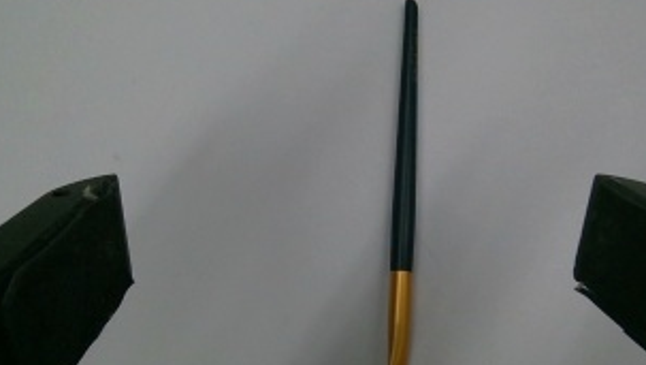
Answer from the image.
**What distance separates the surface at (90,223) from the brush at pixel (406,199)?**
111 millimetres

**What distance separates the surface at (335,97) from the surface at (489,71)?**
61 millimetres

**What distance separates the surface at (595,212) from the surface at (502,114)?**
93 millimetres

**What distance separates the surface at (408,186) from the surface at (630,267)?**
89 millimetres

**Depth reading at the brush at pixel (406,199)?**
165 millimetres

**What distance separates the surface at (502,114) from the camera?**
176 millimetres

